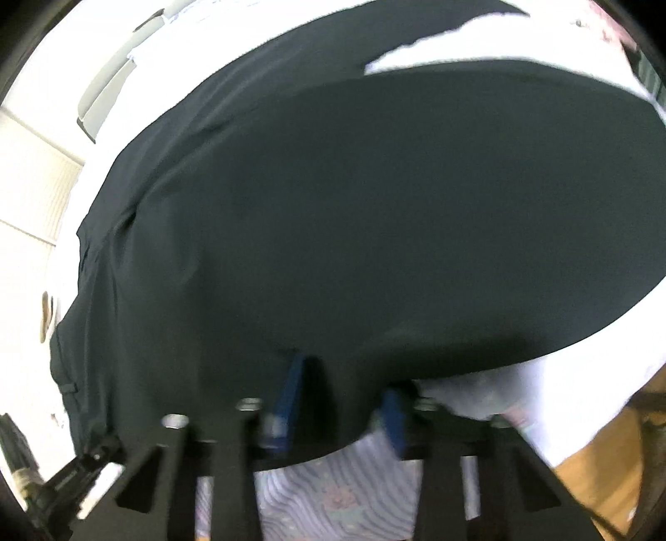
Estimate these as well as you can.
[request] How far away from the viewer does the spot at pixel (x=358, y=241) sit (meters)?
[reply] The camera is 0.112 meters from the spot at pixel (x=358, y=241).
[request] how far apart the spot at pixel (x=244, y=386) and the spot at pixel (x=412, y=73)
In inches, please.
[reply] Best guess: 8.3 inches.
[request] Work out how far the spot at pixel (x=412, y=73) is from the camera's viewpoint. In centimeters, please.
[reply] Estimated at 11.8 centimeters.
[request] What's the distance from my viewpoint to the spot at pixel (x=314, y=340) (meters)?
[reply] Somewhere near 0.111 meters.
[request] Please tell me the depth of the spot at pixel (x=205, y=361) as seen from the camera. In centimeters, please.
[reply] Maybe 12.2 centimeters.
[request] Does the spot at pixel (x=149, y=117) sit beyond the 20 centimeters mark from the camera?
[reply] yes
